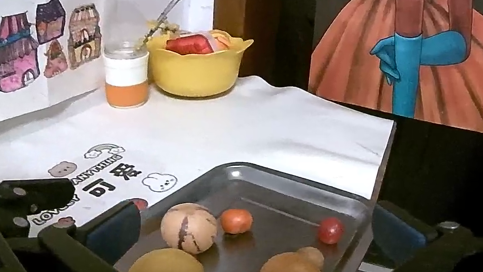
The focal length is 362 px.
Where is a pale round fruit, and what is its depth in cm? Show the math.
Position in the image: (188, 227)
Edge pixels: (161, 218), (217, 237)
Size in the image = sqrt((217 - 161)^2 + (237 - 218)^2) = 59 px
Real size ≈ 5.3 cm
Depth = focal length * real size / size in the image = 362 * 5.3 / 59 = 32.5 cm
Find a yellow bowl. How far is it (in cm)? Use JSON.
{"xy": [196, 71], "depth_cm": 63.8}
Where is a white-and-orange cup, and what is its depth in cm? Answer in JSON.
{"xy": [126, 78], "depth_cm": 59.9}
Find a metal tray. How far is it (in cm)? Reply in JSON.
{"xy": [303, 185], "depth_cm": 40.7}
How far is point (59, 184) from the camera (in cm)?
18.1
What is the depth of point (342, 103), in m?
0.998
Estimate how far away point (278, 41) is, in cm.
100.0
